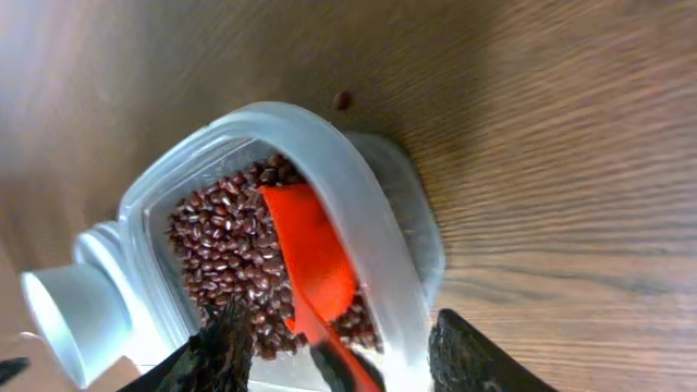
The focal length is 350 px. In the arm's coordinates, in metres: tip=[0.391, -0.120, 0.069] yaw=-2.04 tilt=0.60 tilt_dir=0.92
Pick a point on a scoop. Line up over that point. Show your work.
Scoop: at (318, 265)
Going straight down, the gripper lands at: (431, 240)
Gap right in the image ≈ -0.024 m
Gap up in the image ≈ 0.001 m
Image right, in the arm's axes = (cos(yaw), sin(yaw)) = (cos(-2.04), sin(-2.04)) = (-0.452, -0.892)
Image up, in the arm's axes = (-sin(yaw), cos(yaw)) = (0.892, -0.452)
Move = gap right · image right + gap up · image up = -0.024 · (-0.452, -0.892) + 0.001 · (0.892, -0.452) = (0.012, 0.021) m
New position = tip + move = (0.391, -0.120) + (0.012, 0.021) = (0.403, -0.099) m
Length of the move = √(0.012² + 0.021²) = 0.024 m
Already lined up (within 0.02 m)? 0.024 ≥ 0.02, so no
